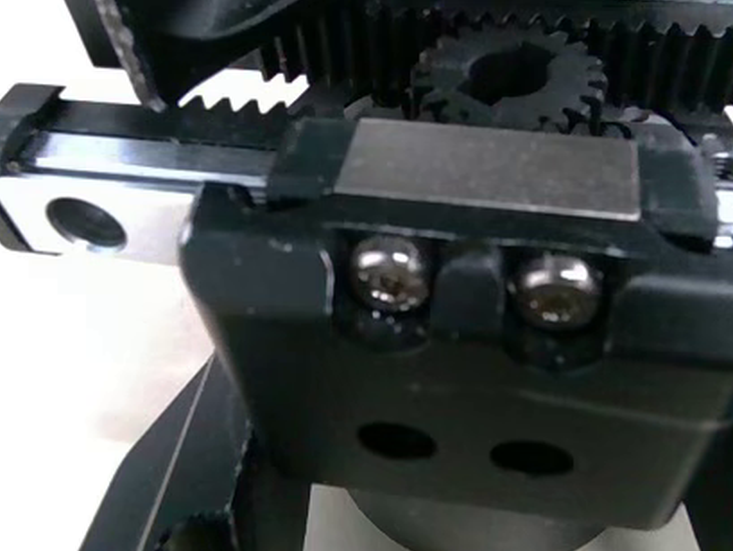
Need depth of point (251,27) from the camera. Answer: 6.5 cm.
Report the depth value at point (723,149). Answer: 5.8 cm.
Measure point (251,27) to point (178,108), straight line. Answer: 1.0 cm.
What's the depth of point (113,187) in this frame? Answer: 6.3 cm.
